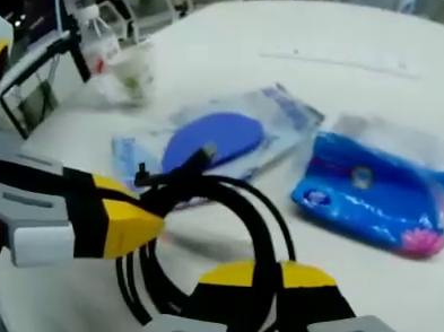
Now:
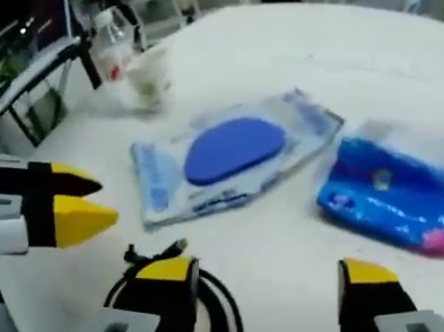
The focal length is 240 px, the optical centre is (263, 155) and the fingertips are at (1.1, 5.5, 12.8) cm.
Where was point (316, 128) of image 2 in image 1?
[294, 123]
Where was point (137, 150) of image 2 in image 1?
[117, 144]
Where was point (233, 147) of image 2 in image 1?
[210, 141]
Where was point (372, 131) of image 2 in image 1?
[348, 127]
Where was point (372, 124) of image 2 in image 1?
[347, 120]
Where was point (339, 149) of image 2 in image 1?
[315, 145]
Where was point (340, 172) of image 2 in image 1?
[318, 168]
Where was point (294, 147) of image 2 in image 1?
[271, 142]
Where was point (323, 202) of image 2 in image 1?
[298, 199]
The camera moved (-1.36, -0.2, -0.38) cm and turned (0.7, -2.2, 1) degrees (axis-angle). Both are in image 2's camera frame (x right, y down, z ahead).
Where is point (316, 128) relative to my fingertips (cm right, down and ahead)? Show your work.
In image 1: (294, 123)
Lens distortion: small
With the camera's turn undone = (294, 123) rotated by (-0.7, 2.2, -1) degrees = (303, 125)
Parallax in x = 303 − 316 = -13 px
Pixels from centre = 303 − 263 = 40 px
Depth = (focal length × move right − pixels from centre × move ahead) ÷ parallax = (240 × (-1.36) − 40 × (-0.38)) ÷ (-13) = (-326.4 − (-15.2)) ÷ (-13) = -311.2 ÷ (-13) = 23.9 cm
Right of the camera = (x − centre x) × depth ÷ focal length = (316 − 263) × 23.9 ÷ 240 = 5.3 cm
Down from the camera = (y − centre y) × depth ÷ focal length = (128 − 155) × 23.9 ÷ 240 = -2.7 cm
From the fingertips = (right, down, depth) − fingertips = (5.3, -2.7, 23.9) − (1.1, 5.5, 12.8) = (4.2, -8.2, 11.1) cm
Is that point where the fingertips would close? no
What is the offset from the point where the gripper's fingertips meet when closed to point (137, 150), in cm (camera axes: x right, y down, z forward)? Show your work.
In image 1: (117, 144)
Lens distortion: too large to triangulate
Estimated depth ≈ 23.6 cm
Right of the camera ≈ -13.8 cm
Down from the camera ≈ -0.5 cm
From the fingertips = (right, down, depth) − fingertips = (-13.8, -0.5, 23.6) − (1.1, 5.5, 12.8) = (-14.9, -6.0, 10.8) cm
Is that point where the fingertips would close? no
